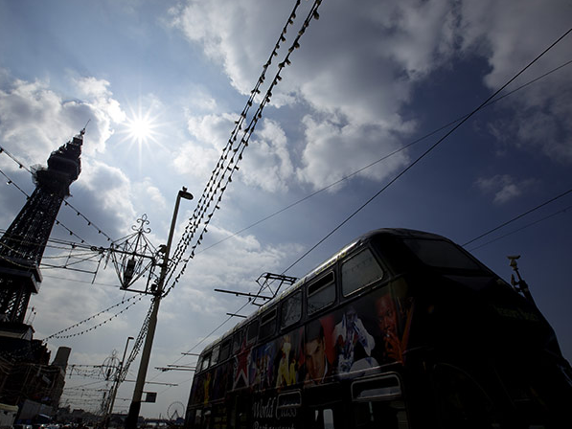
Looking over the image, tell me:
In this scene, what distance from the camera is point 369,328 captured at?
442 cm

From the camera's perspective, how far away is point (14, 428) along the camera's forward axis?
28.6 metres

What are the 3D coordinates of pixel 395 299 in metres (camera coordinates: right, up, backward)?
(1.41, -1.11, -4.16)

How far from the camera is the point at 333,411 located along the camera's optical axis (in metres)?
4.59

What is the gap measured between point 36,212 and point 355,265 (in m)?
88.7

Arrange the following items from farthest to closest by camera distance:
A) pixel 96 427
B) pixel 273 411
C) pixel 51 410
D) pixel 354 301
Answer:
pixel 51 410 > pixel 96 427 > pixel 273 411 > pixel 354 301

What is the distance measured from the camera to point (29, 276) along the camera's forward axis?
66595mm

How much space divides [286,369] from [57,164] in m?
91.8

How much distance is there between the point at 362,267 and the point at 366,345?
1148 mm

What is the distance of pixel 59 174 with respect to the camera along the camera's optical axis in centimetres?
7552

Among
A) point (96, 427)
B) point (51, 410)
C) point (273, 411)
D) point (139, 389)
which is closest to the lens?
point (273, 411)

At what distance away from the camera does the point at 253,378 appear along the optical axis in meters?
7.39

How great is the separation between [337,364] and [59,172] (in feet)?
299

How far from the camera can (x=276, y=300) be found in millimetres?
7595

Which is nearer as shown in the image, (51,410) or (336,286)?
(336,286)

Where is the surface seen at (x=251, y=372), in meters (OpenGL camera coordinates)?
(-0.83, -3.84, -7.62)

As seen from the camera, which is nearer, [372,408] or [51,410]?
[372,408]

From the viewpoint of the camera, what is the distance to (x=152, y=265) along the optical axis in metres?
11.9

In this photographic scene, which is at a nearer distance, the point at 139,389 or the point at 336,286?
the point at 336,286

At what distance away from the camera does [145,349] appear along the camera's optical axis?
33.6 ft

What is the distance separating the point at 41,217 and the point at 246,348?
8425cm

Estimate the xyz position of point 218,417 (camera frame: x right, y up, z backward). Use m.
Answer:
(-1.85, -5.63, -8.68)

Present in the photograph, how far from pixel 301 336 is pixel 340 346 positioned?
1313mm
